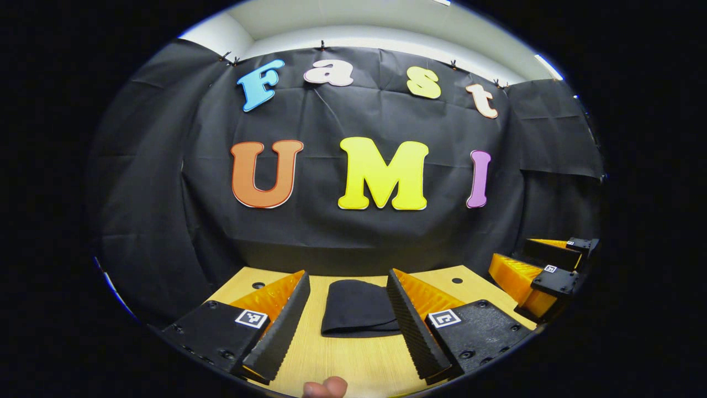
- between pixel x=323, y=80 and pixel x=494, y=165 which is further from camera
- Pixel x=494, y=165.
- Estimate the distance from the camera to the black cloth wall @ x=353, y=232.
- 0.581 m.
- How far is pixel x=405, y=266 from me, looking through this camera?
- 0.623 m.
